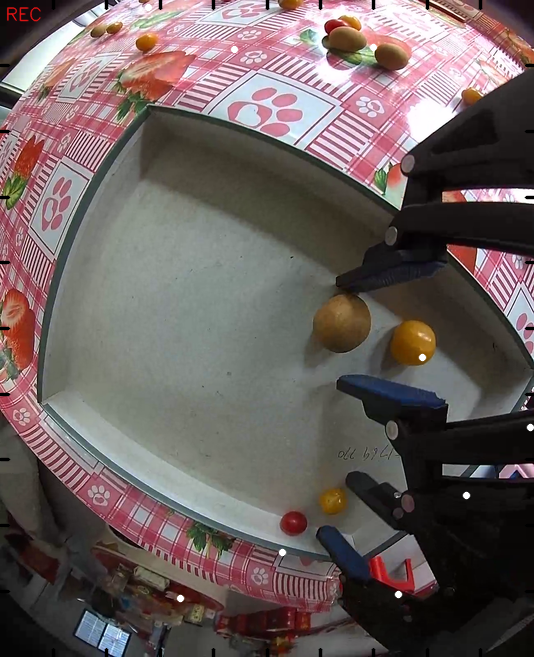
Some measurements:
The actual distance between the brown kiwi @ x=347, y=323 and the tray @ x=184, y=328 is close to 0.09 meters.
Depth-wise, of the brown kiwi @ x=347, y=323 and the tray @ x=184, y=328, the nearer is the brown kiwi.
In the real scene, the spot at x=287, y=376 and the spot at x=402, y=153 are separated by 0.15 meters, point to point.
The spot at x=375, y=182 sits 0.12 meters from the camera.
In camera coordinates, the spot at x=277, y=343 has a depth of 0.13 meters.
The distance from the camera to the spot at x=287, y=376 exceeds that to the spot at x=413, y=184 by 0.07 meters.
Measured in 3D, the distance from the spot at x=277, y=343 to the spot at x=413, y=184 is 0.10 meters.
